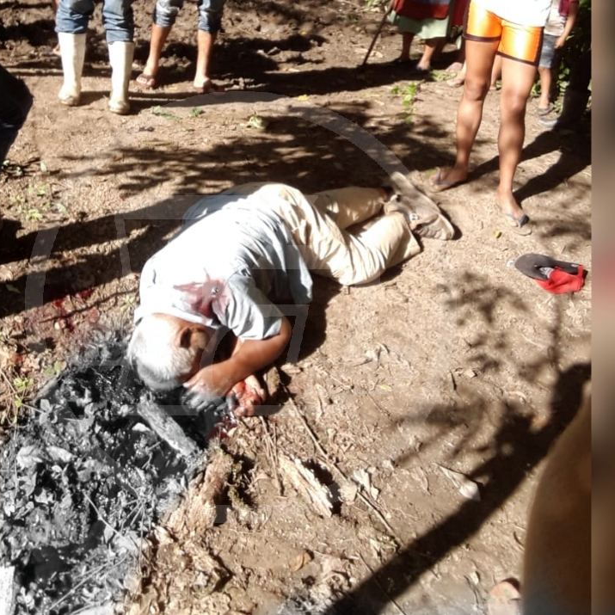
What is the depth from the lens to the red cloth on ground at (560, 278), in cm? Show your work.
Opposite edges: (536, 282), (584, 278)
Physical size across the line of sight ≈ 22.2 cm
Size in pixels = √((584 - 536)² + (282 - 278)²) = 48 px
Focal length ≈ 610 px
Distance from the camera = focal length · physical size / size in pixels = 610 · 22.2 / 48 = 282.1 cm
